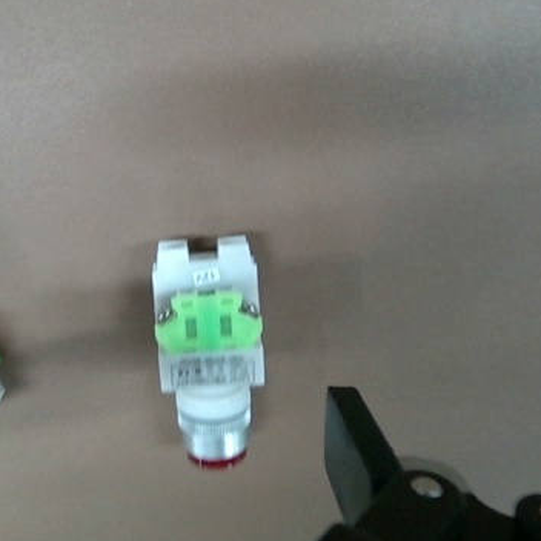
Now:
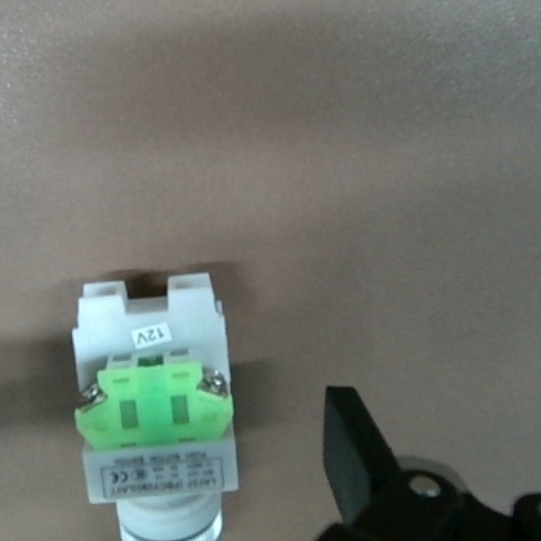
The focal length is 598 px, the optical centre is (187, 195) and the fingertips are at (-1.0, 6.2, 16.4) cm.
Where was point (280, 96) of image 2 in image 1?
[297, 114]
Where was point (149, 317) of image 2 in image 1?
[205, 263]
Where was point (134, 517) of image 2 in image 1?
[188, 404]
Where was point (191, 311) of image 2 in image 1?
[234, 260]
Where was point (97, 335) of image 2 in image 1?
[169, 276]
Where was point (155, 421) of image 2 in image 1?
[208, 333]
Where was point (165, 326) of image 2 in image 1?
[216, 270]
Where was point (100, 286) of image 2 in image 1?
[170, 243]
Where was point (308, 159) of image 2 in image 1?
[316, 158]
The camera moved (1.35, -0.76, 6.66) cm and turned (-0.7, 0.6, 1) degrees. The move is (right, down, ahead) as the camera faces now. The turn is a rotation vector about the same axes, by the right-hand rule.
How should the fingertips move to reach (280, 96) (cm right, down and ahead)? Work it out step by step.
Same point in image 1: (297, 114)
Lens distortion: small
Corrected for the turn = (297, 114) rotated by (0.7, -0.6, -1) degrees = (289, 105)
Disparity in x = 289 − 280 = 9 px, too small to triangulate
Depth by eye ≈ 15.4 cm
Right of the camera = (x − centre x) × depth ÷ focal length = (280 − 187) × 15.4 ÷ 598 = 2.4 cm
Down from the camera = (y − centre y) × depth ÷ focal length = (96 − 195) × 15.4 ÷ 598 = -2.5 cm
Offset = (right, down, depth) − fingertips = (2.4, -2.5, 15.4) − (-1.0, 6.2, 16.4) = (3.4, -8.7, -1.0) cm
Between the fingers? no
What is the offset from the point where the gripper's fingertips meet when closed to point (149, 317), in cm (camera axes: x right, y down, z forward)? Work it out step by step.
Same point in image 1: (205, 263)
Lens distortion: small
Corrected for the turn = (205, 263) rotated by (0.7, -0.6, -1) degrees = (200, 255)
Disparity in y = 255 − 317 = -62 px
Pixels from centre = 255 − 195 = 60 px
Depth = (focal length × move down − pixels from centre × move ahead) ÷ disparity = (598 × (-0.76) − 60 × 6.66) ÷ (-62) = (-454.48 − 399.6) ÷ (-62) = -854.08 ÷ (-62) = 13.8 cm
Right of the camera = (x − centre x) × depth ÷ focal length = (149 − 187) × 13.8 ÷ 598 = -0.9 cm
Down from the camera = (y − centre y) × depth ÷ focal length = (317 − 195) × 13.8 ÷ 598 = 2.8 cm
Offset = (right, down, depth) − fingertips = (-0.9, 2.8, 13.8) − (-1.0, 6.2, 16.4) = (0.1, -3.4, -2.6) cm
Between the fingers? no
